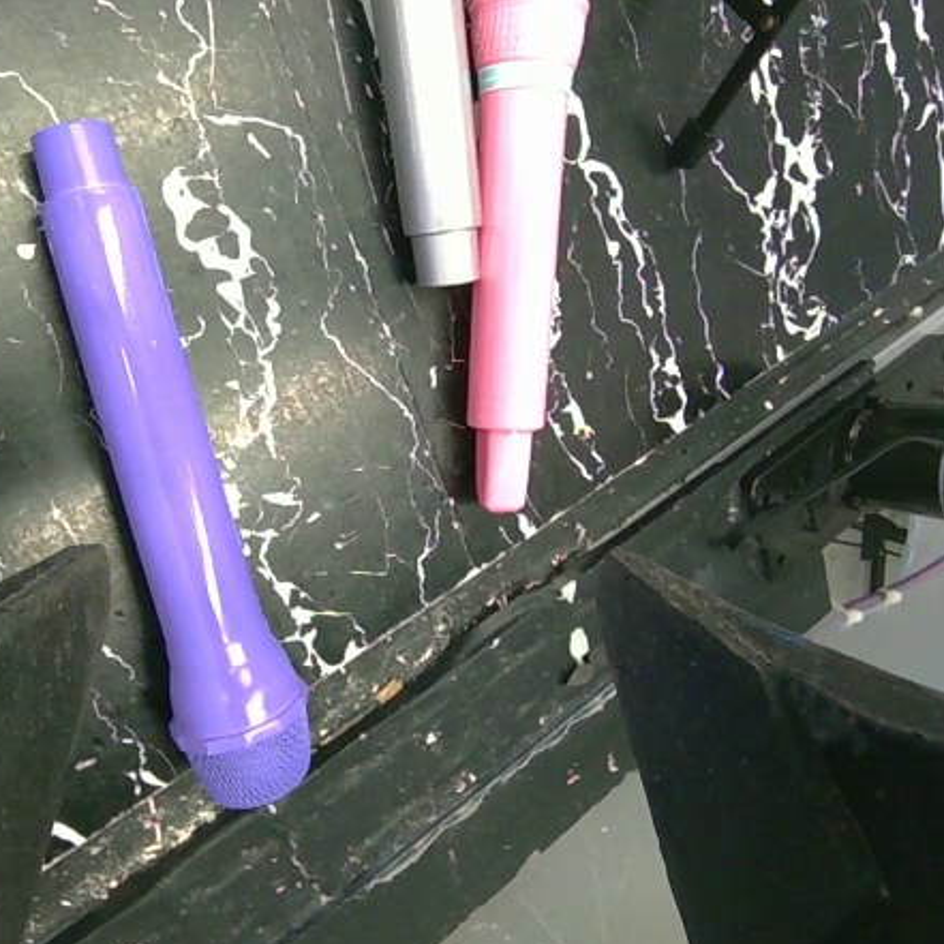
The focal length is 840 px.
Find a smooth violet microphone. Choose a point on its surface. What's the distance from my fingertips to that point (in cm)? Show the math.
Where the fingertips would meet: pixel (352, 569), depth ≈ 14.9 cm
Smooth violet microphone: pixel (238, 696), depth ≈ 28.1 cm
Ahead = object depth − fingertip depth = 28.1 − 14.9 = 13.2 cm
Right of the fingertips ≈ -4.0 cm
Down from the fingertips ≈ 5.9 cm
Distance = √(ahead² + right² + down²) = √(13.2² + (-4.0)² + 5.9²) = 15.0 cm
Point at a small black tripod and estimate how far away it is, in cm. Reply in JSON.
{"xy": [767, 20], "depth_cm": 34.7}
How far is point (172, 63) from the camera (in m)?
0.286
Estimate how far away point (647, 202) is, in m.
0.396
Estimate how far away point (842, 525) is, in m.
0.490
